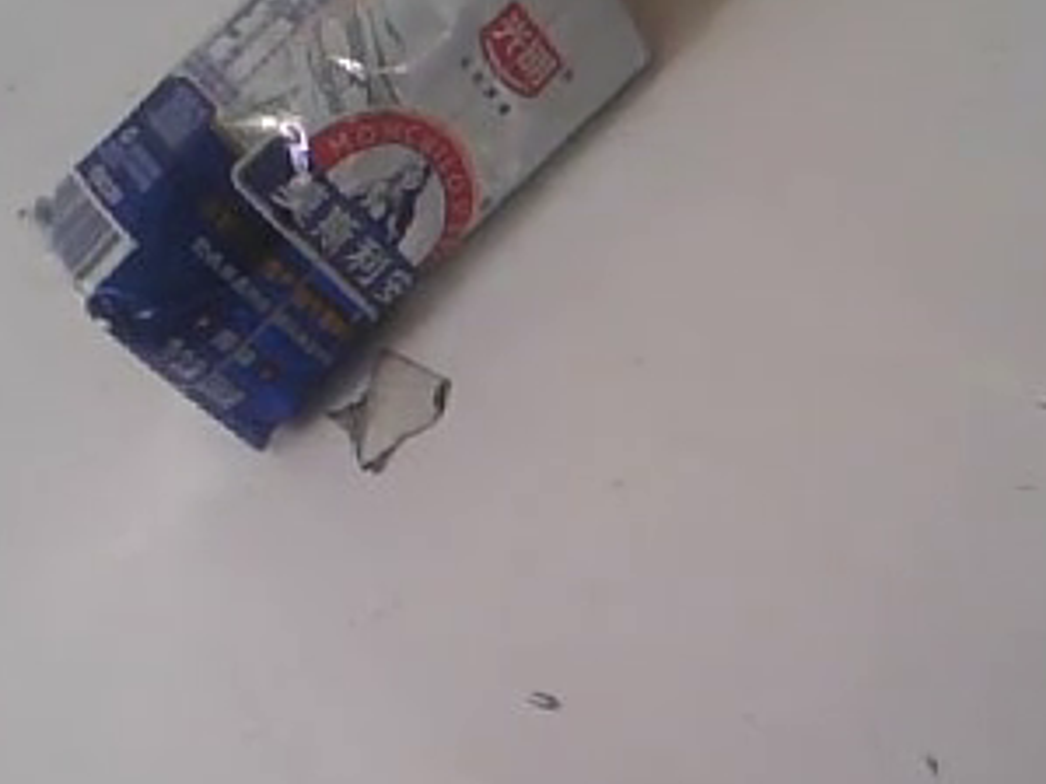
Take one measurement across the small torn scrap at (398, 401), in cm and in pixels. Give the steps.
Real span ≈ 1.9 cm
Endpoints: (355, 453), (425, 370)
Span in pixels = √((425 − 355)² + (453 − 370)²) = 109 px
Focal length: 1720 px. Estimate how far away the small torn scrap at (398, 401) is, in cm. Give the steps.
Distance from the camera = focal length × real span / span in pixels = 1720 × 1.9 / 109 = 30.0 cm
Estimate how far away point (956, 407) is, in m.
0.246
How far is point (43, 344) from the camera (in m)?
0.366
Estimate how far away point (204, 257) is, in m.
0.281
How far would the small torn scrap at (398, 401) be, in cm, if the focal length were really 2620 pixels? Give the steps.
Distance from the camera = focal length × real span / span in pixels = 2620 × 1.9 / 109 = 45.7 cm
